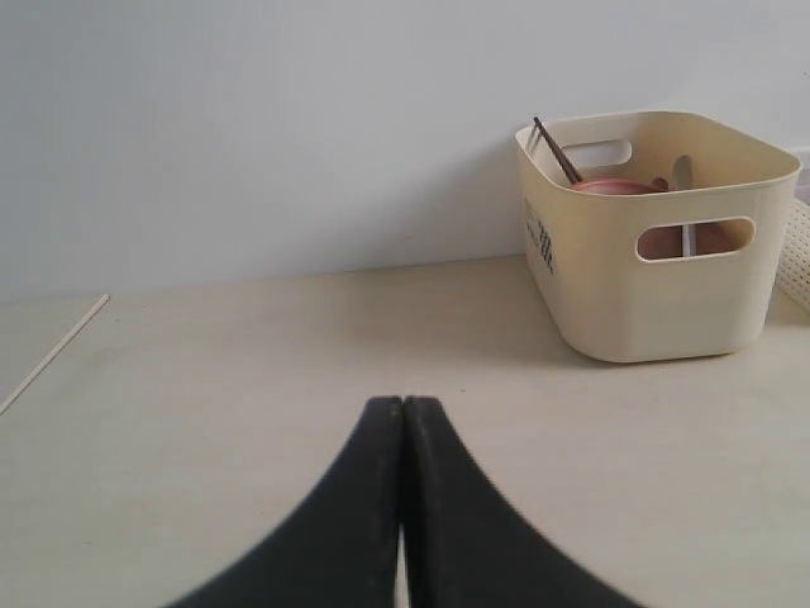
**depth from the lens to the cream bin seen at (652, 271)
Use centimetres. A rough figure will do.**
43 cm.

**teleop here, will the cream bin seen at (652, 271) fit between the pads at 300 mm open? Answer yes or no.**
Yes.

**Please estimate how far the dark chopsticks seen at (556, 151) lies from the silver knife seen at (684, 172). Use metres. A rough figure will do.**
0.12 m.

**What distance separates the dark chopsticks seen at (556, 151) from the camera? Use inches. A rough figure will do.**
23 in.

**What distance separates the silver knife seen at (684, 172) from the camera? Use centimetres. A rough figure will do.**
58 cm.

